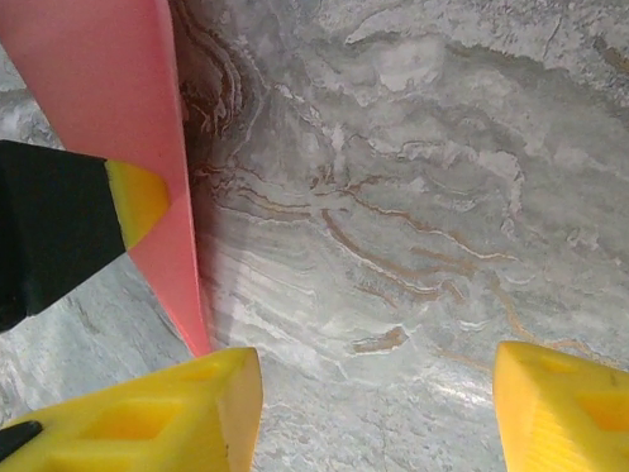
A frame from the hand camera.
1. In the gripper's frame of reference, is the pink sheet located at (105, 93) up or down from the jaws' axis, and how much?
1.3 cm up
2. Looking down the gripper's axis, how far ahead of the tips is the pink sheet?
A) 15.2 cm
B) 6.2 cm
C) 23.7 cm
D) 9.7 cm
A
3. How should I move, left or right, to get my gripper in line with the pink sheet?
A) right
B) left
B
